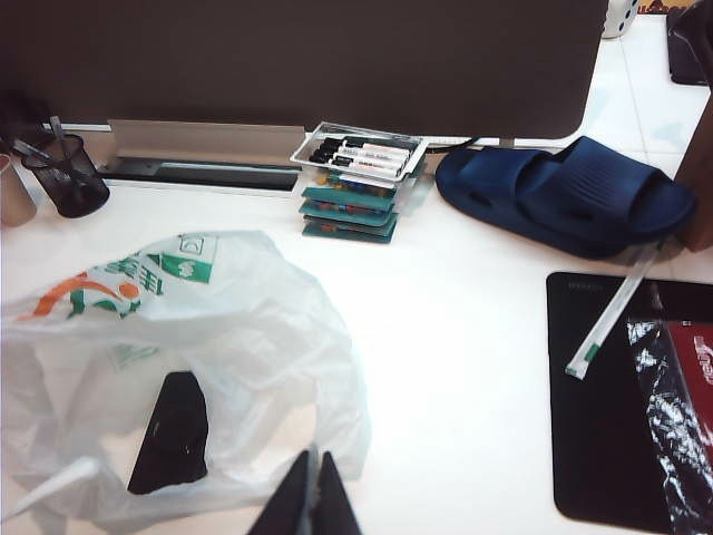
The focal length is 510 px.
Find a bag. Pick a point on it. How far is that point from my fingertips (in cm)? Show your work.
Where the fingertips would meet: at (315, 463), depth: about 9.6 cm
Bag: at (212, 305), depth: about 47.4 cm
Forward = object depth - fingertip depth = 47.4 - 9.6 = 37.8 cm
Right of the fingertips: about -13.2 cm
Down from the fingertips: about 0.0 cm
Straight-line distance = sqrt(forward^2 + right^2 + down^2) = sqrt(37.8^2 + (-13.2)^2 + 0.0^2) = 40.0 cm
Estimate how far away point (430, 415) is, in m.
0.512
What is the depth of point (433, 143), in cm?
82.2
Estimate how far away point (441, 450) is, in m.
0.487
